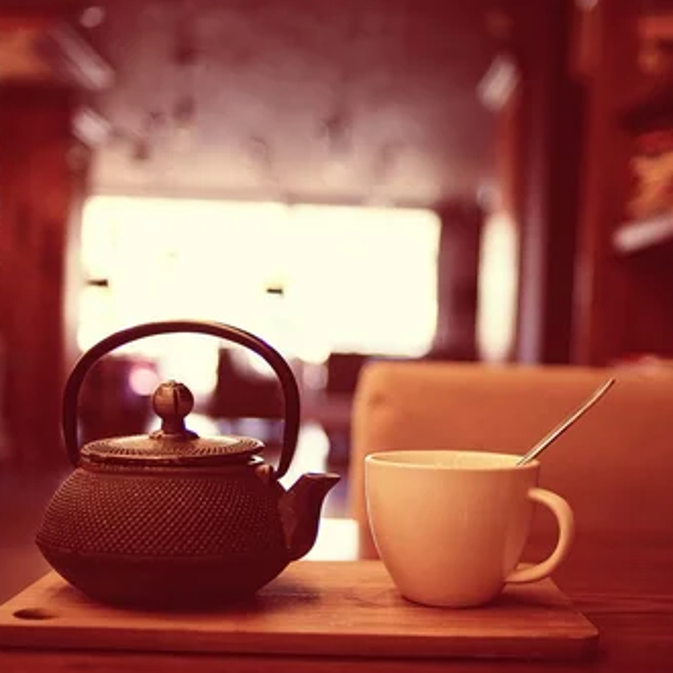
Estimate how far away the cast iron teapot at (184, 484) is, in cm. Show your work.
Edges: (64, 479), (339, 479)
Physical span ≈ 17.6 cm
Apparent span = 339 − 64 = 275 px
Focal length ≈ 1020 px
Depth = focal length × physical span / apparent span = 1020 × 17.6 / 275 = 65.3 cm
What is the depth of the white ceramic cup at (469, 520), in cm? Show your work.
Edges: (368, 526), (574, 526)
Physical span ≈ 13.5 cm
Apparent span = 574 − 368 = 206 px
Depth = focal length × physical span / apparent span = 1020 × 13.5 / 206 = 66.8 cm
